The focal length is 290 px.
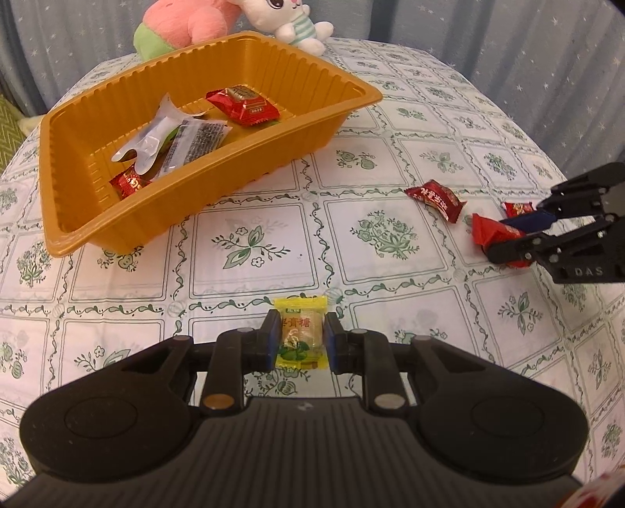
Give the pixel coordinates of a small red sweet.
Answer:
[515,208]

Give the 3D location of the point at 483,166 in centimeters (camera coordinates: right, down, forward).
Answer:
(21.0, -9.6, 28.8)

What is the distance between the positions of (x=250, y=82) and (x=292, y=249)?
243 mm

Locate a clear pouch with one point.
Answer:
(156, 136)

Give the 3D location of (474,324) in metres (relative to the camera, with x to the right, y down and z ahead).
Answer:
(0.120, 0.054, 0.177)

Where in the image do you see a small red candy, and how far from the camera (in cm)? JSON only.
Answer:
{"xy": [129, 183], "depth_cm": 20.1}

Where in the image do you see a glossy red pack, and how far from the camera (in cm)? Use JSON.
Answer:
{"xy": [242, 105], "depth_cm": 24.9}

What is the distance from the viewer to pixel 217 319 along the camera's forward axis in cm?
17.0

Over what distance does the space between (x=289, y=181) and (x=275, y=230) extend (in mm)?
53

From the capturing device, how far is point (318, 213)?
0.730 feet

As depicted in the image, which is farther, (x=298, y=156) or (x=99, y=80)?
(x=99, y=80)

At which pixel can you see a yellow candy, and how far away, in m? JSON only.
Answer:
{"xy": [299, 332], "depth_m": 0.141}

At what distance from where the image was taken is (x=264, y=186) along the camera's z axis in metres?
0.235

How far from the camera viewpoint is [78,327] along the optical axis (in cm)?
15.1

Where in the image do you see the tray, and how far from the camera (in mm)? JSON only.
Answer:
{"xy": [116, 218], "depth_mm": 130}

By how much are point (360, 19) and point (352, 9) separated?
2.9 cm

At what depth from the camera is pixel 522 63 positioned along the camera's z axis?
1.702 feet

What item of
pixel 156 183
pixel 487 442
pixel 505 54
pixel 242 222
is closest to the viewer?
pixel 487 442

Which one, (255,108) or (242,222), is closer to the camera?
(242,222)

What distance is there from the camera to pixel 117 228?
0.150 m

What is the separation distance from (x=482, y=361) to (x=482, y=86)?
35.11 inches

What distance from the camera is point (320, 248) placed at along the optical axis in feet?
0.672

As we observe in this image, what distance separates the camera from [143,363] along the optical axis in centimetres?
7.4
